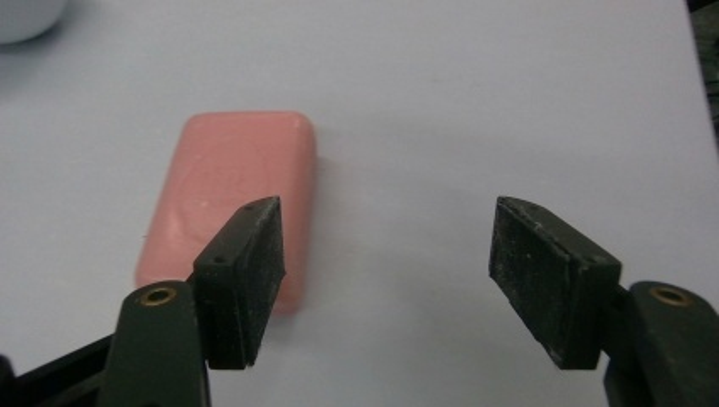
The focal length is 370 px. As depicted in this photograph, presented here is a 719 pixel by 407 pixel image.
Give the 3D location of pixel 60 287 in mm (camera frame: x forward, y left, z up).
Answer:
(144, 118, -33)

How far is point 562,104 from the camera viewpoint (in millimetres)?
169

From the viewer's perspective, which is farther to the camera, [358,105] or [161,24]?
[161,24]

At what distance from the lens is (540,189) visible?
0.149 metres

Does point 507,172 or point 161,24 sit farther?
point 161,24

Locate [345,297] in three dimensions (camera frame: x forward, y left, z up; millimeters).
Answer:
(133, 5, -34)

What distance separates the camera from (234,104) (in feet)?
0.602

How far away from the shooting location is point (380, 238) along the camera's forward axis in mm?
142

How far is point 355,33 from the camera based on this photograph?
0.664ft

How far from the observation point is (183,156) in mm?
135

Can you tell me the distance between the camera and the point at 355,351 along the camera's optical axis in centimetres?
12.4

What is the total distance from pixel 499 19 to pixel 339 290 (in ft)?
0.554

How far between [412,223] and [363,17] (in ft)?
0.430

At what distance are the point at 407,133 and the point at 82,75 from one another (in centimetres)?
18.7

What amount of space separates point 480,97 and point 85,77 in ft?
0.703

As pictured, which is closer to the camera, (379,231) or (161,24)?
(379,231)

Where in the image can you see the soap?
[229, 211]

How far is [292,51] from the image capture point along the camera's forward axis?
0.654 feet
